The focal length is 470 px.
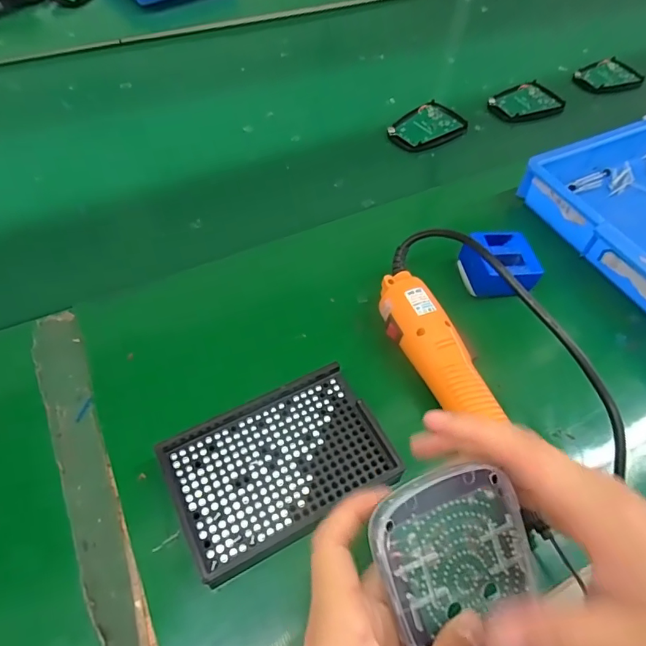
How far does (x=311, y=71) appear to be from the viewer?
0.613 meters

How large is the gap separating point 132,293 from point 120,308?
19 millimetres

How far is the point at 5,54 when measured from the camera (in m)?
0.607

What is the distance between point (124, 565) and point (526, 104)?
63.9 centimetres

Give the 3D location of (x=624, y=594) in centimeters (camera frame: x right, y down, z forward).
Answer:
(10.3, 9.2, 16.1)

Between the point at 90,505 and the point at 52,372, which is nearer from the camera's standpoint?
the point at 90,505

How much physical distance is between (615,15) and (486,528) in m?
0.911

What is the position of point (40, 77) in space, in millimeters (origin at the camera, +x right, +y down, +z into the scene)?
(-347, -301, 579)

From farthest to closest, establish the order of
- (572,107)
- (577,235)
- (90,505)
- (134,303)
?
(572,107) > (577,235) > (134,303) > (90,505)

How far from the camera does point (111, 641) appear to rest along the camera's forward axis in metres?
0.259

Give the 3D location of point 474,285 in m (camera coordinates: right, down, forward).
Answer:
(0.133, -0.033, 0.414)

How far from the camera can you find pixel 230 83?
0.592 m

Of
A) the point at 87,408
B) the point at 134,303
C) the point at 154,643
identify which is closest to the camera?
the point at 154,643

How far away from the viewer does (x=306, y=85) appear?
0.593 m

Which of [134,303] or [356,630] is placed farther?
[134,303]

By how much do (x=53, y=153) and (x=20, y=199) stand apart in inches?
2.71

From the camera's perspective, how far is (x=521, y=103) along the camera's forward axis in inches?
23.22

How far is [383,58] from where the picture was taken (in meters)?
0.658

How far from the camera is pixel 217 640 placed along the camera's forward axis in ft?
0.869

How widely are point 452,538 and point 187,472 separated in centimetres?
17.7

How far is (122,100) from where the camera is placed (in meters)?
0.559

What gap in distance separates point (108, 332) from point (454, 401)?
0.269m

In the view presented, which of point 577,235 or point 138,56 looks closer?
point 577,235
